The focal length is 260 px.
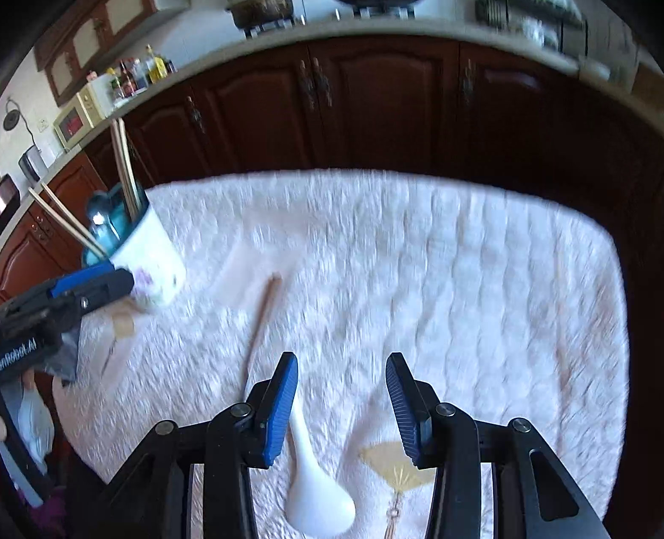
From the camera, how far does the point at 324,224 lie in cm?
29.2

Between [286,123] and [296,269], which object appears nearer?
[296,269]

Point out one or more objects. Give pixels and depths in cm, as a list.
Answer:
- white spoon (320, 511): 13.4 cm

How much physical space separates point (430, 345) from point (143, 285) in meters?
0.313

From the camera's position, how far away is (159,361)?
9.41 inches

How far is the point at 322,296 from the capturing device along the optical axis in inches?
10.23

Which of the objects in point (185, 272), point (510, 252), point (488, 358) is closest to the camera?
point (488, 358)

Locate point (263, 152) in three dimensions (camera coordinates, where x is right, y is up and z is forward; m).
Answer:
(-0.234, 0.407, 0.817)

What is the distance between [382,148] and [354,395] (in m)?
0.747

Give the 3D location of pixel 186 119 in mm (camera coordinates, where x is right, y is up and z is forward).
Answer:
(-506, 542, 707)

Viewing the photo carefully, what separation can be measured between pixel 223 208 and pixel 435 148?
0.663 m

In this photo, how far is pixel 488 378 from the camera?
0.179 metres

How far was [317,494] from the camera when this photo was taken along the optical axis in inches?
5.69

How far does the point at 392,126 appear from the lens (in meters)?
0.681

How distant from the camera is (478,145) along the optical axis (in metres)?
0.649

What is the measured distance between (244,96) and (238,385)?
80.0 centimetres

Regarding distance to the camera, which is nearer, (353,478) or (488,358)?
(353,478)

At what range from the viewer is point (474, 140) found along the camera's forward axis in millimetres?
644
